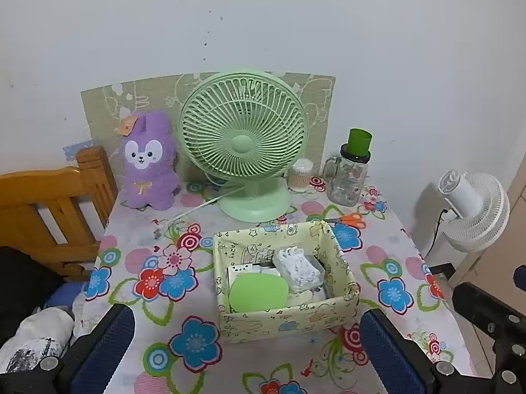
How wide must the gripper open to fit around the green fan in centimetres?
21.5 centimeters.

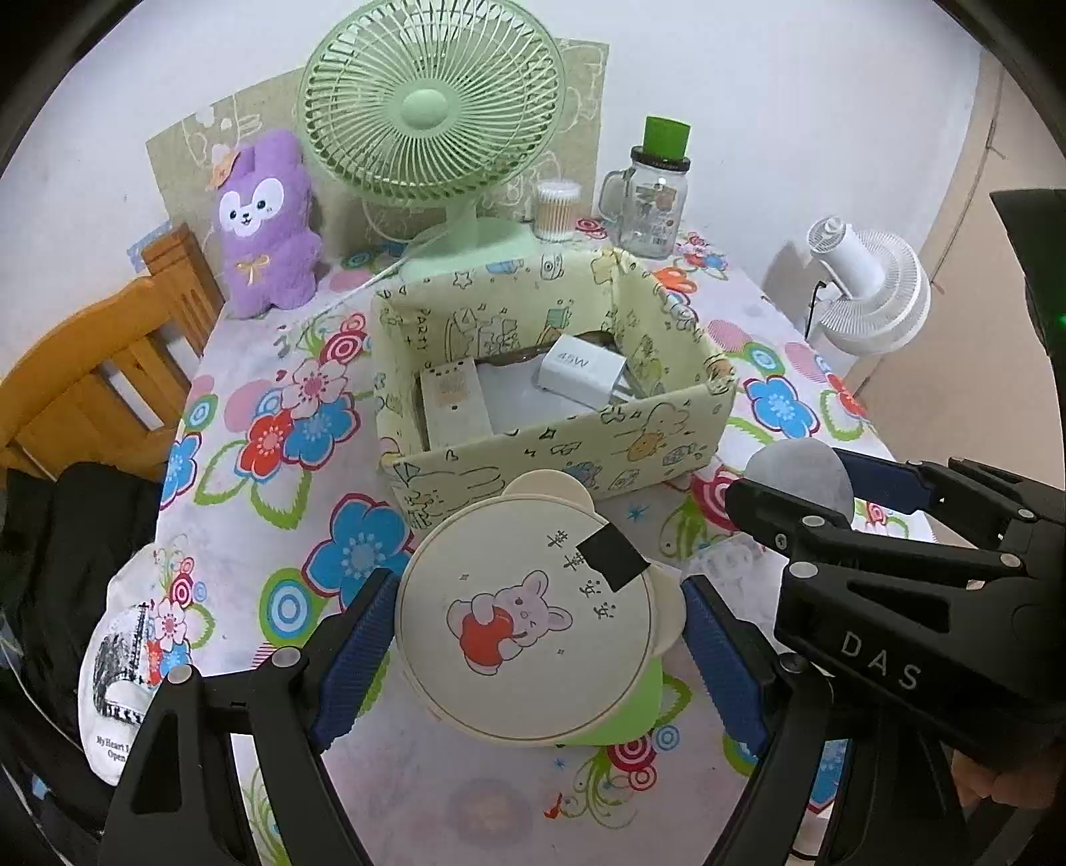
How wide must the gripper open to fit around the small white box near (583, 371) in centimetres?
5.6 centimeters.

